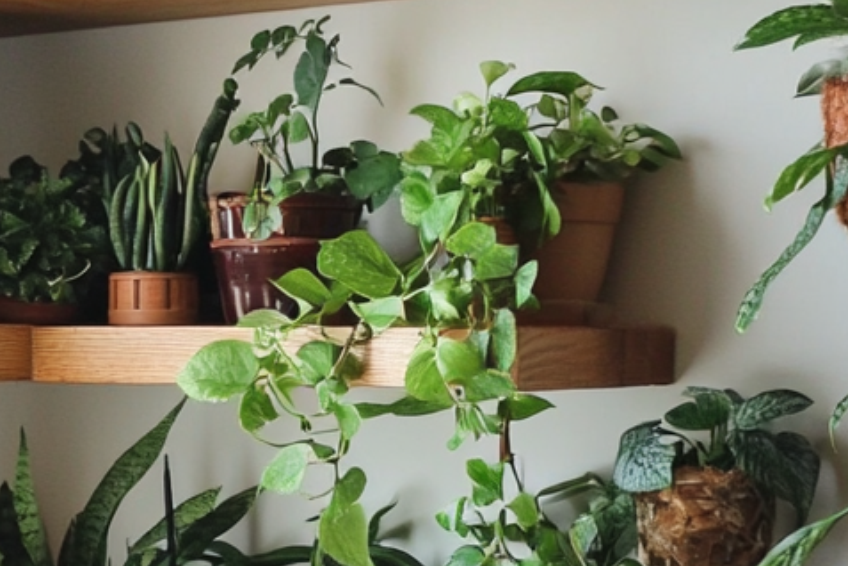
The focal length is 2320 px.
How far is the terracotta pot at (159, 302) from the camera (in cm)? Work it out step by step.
Edges: (108, 298), (199, 298)
Real size ≈ 9.5 cm
Size in pixels = 199 − 108 = 91 px
Depth = focal length × real size / size in pixels = 2320 × 9.5 / 91 = 242.2 cm
